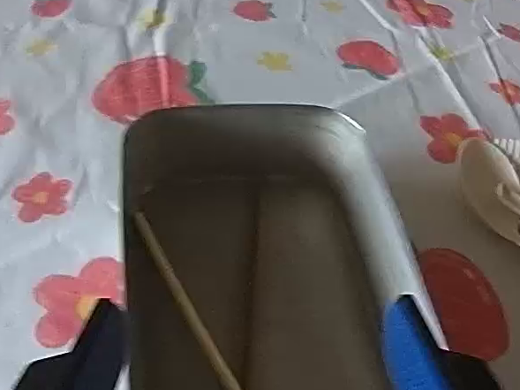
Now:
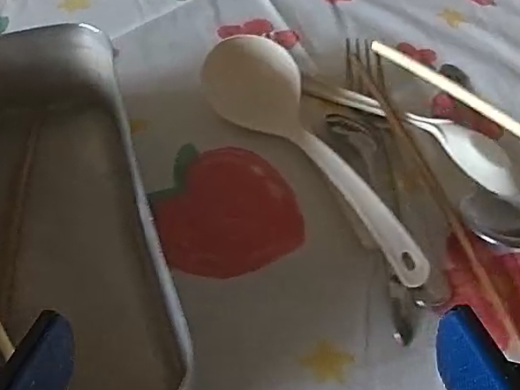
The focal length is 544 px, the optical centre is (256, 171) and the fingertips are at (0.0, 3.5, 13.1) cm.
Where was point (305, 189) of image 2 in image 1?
[510, 298]
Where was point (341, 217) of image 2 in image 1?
out of view
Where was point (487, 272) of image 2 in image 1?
out of view
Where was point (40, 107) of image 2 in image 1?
[259, 176]
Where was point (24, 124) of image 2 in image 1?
[245, 194]
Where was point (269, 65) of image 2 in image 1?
[503, 176]
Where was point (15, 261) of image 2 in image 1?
[252, 341]
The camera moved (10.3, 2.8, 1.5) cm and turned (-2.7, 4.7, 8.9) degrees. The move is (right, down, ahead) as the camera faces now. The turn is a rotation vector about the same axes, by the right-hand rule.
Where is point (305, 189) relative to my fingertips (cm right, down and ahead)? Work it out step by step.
In image 1: (510, 298)
Lens distortion: too large to triangulate
Depth by eye ≈ 27.7 cm
Right of the camera = (x - centre x) · depth / focal length = (305 - 256) · 27.7 / 544 = 2.5 cm
Down from the camera = (y - centre y) · depth / focal length = (189 - 171) · 27.7 / 544 = 0.9 cm
From the fingertips = (right, down, depth) - fingertips = (2.5, 0.9, 27.7) - (0.0, 3.5, 13.1) = (2.5, -2.6, 14.6) cm
Between the fingers? no
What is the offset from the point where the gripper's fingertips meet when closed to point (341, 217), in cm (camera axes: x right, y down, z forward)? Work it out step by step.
In image 1: out of view, so can't triangulate
Depth by eye ≈ 26.7 cm
Right of the camera = (x - centre x) · depth / focal length = (341 - 256) · 26.7 / 544 = 4.2 cm
Down from the camera = (y - centre y) · depth / focal length = (217 - 171) · 26.7 / 544 = 2.3 cm
From the fingertips = (right, down, depth) - fingertips = (4.2, 2.3, 26.7) - (0.0, 3.5, 13.1) = (4.2, -1.2, 13.6) cm
Between the fingers? no
